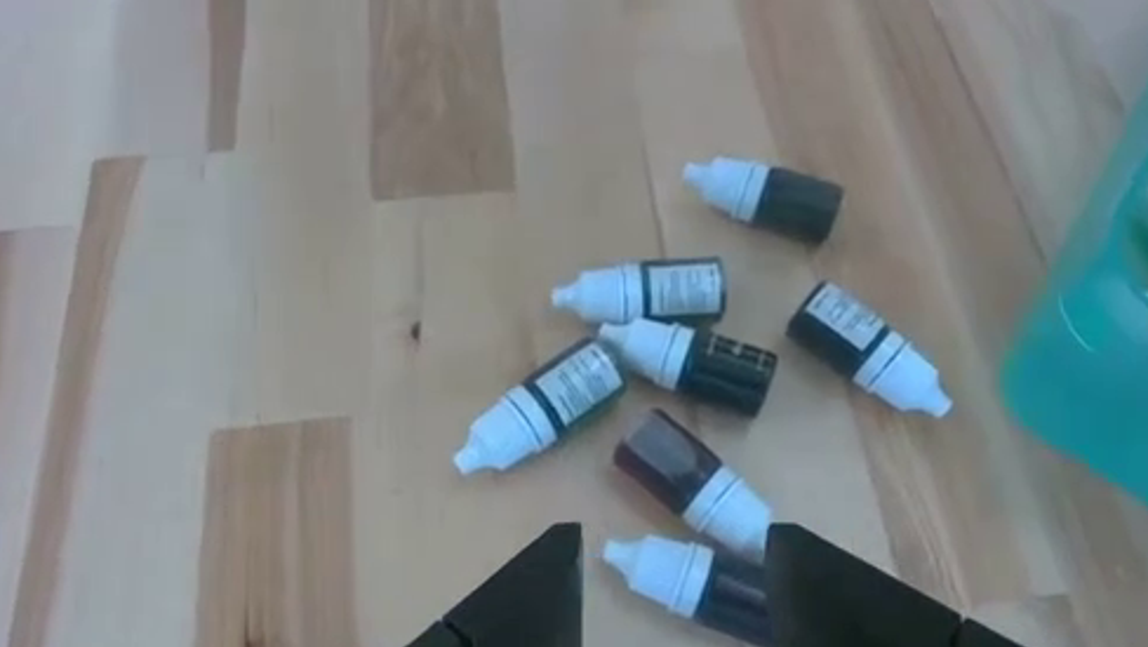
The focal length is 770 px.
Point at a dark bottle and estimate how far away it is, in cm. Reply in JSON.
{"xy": [702, 365], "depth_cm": 20.3}
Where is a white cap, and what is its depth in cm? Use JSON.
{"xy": [664, 565], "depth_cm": 18.1}
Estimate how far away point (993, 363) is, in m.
0.23
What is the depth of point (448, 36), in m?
0.27
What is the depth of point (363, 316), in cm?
22.3
